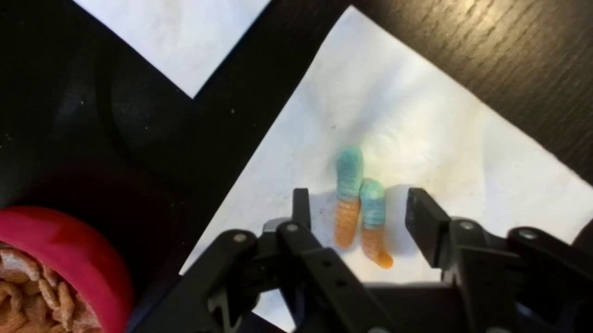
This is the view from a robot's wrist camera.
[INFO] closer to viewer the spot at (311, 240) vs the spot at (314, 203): the spot at (311, 240)
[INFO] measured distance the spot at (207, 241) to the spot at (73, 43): 11.8cm
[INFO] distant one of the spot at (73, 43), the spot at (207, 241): the spot at (207, 241)
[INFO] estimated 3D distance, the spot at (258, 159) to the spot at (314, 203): 3.8cm
